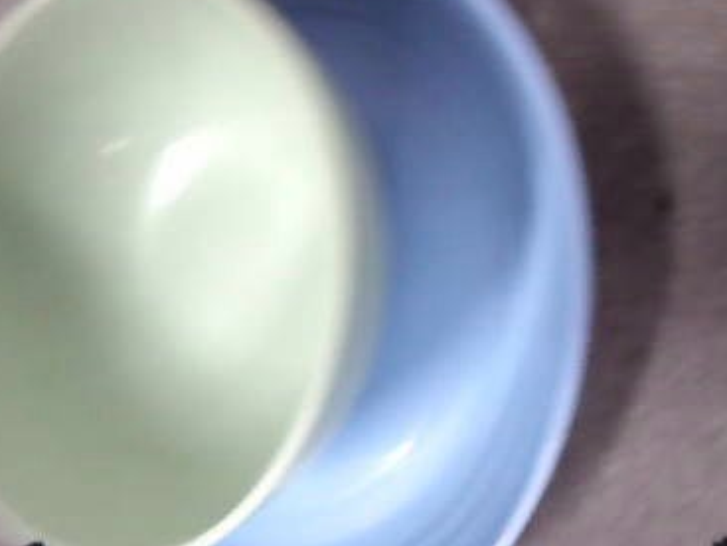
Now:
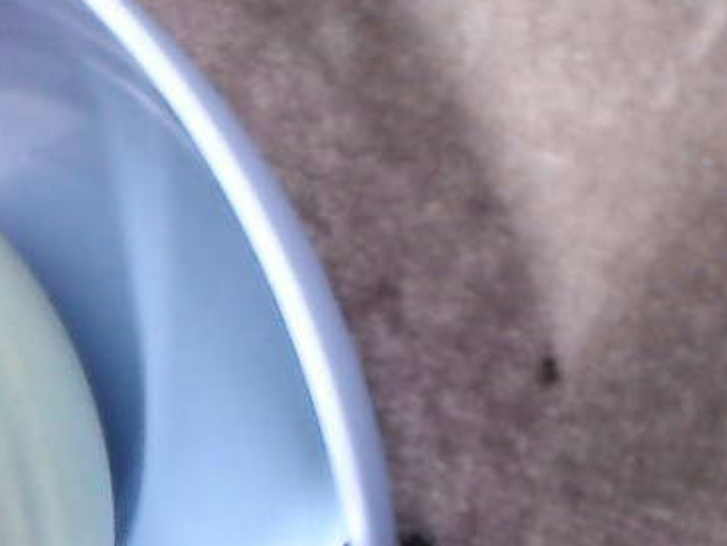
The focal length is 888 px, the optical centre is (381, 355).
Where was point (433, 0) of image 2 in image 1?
[594, 3]
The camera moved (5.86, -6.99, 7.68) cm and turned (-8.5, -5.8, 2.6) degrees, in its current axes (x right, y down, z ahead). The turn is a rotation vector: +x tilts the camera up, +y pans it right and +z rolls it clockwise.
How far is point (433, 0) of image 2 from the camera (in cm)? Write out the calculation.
Same point in image 1: (594, 3)
Lens distortion: small
Without the rotation = (594, 3) rotated by (8.5, 5.8, -2.6) degrees = (691, -187)
Shift in x = 691 − 433 = 258 px
Pixels from centre = 691 − 381 = 310 px
Depth = (focal length × move right − pixels from centre × move ahead) / shift = (888 × 5.86 − 310 × 7.68) / 258 = (5203.68 − 2380.8) / 258 = 2822.88 / 258 = 10.9 cm
